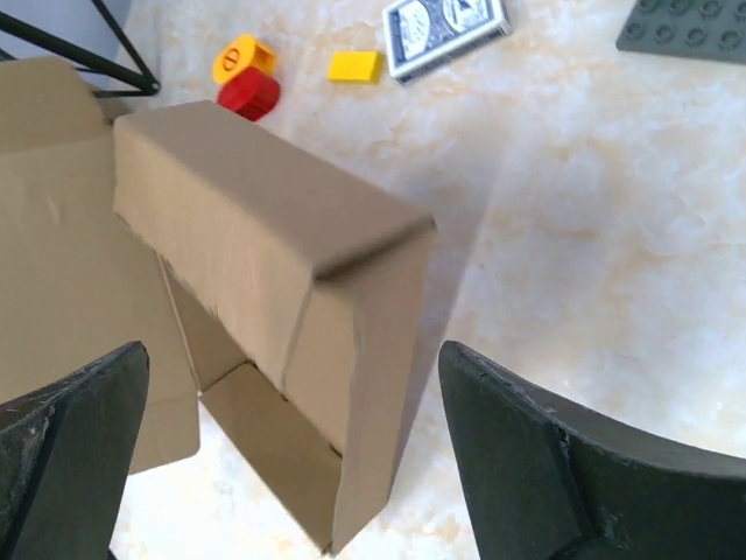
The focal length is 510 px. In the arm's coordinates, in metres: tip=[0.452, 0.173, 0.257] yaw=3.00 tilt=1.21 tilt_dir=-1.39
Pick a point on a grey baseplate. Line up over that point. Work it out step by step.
Grey baseplate: pixel (744, 32)
Where the gripper would land: (526, 377)
Error right in the picture ≈ 0.134 m
Error up in the picture ≈ 0.180 m
Picture right, in the arm's axes = (cos(yaw), sin(yaw)) = (cos(3.00), sin(3.00)) = (-0.990, 0.141)
Picture up, in the arm's axes = (-sin(yaw), cos(yaw)) = (-0.141, -0.990)
Move = error right × picture right + error up × picture up = 0.134 × (-0.990, 0.141) + 0.180 × (-0.141, -0.990) = (-0.158, -0.159) m
New position = tip + move = (0.452, 0.173) + (-0.158, -0.159) = (0.294, 0.014) m
Length of the move = √((-0.158)² + (-0.159)²) = 0.224 m
Lined up before the move (within 0.02 m)? 0.224 ≥ 0.02, so no
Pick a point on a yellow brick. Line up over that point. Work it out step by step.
Yellow brick: pixel (356, 67)
Where the gripper would land: (526, 377)
Error right in the picture ≈ -0.113 m
Error up in the picture ≈ 0.267 m
Picture right, in the arm's axes = (cos(yaw), sin(yaw)) = (cos(3.00), sin(3.00)) = (-0.990, 0.141)
Picture up, in the arm's axes = (-sin(yaw), cos(yaw)) = (-0.141, -0.990)
Move = error right × picture right + error up × picture up = -0.113 × (-0.990, 0.141) + 0.267 × (-0.141, -0.990) = (0.074, -0.280) m
New position = tip + move = (0.452, 0.173) + (0.074, -0.280) = (0.526, -0.107) m
Length of the move = √(0.074² + (-0.280)²) = 0.290 m
Lined up before the move (within 0.02 m)? 0.290 ≥ 0.02, so no
